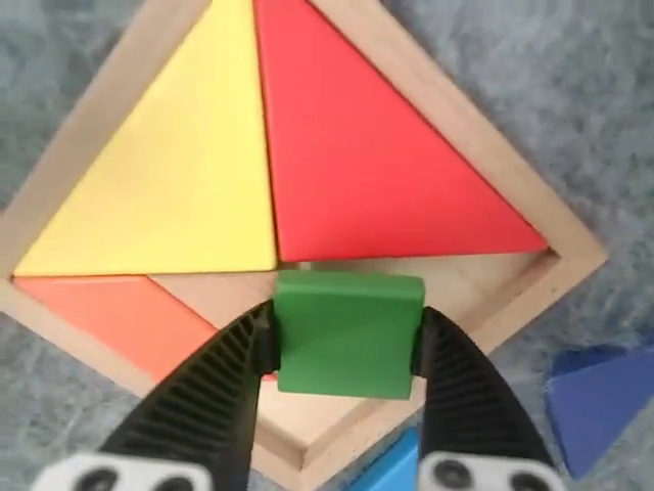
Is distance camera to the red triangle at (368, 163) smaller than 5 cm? Nope
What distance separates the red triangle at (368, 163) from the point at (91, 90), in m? The vector from the red triangle at (368, 163) to the point at (91, 90) has a length of 0.065 m.
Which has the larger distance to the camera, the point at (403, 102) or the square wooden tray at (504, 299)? Between the point at (403, 102) and the square wooden tray at (504, 299), the object deeper in the scene is the square wooden tray at (504, 299).
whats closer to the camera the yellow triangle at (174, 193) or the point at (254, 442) Out of the yellow triangle at (174, 193) and the point at (254, 442), closest to the camera is the yellow triangle at (174, 193).
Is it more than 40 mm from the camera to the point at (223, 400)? Yep
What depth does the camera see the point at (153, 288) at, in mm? The distance from the camera to the point at (153, 288) is 124 mm.
